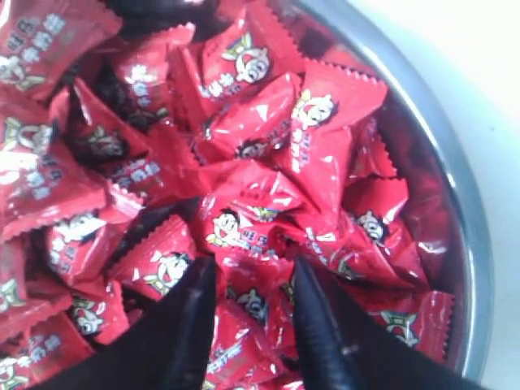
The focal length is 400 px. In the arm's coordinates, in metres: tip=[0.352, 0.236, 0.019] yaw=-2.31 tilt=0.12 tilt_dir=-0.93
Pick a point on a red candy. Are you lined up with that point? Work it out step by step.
Red candy: pixel (154, 266)
Where the gripper would land: (255, 256)
Error right in the image: about -0.034 m
Error up in the image: about -0.003 m
Image right, in the arm's axes = (cos(yaw), sin(yaw)) = (cos(-2.31), sin(-2.31)) = (-0.674, -0.739)
Image up, in the arm's axes = (-sin(yaw), cos(yaw)) = (0.739, -0.674)
Move = error right * image right + error up * image up = -0.034 * (-0.674, -0.739) + (-0.003) * (0.739, -0.674) = (0.021, 0.027) m
New position = tip + move = (0.352, 0.236) + (0.021, 0.027) = (0.373, 0.263) m
Length of the move = sqrt(0.021^2 + 0.027^2) = 0.034 m
Lined up (within 0.02 m)? 0.034 >= 0.02, so no
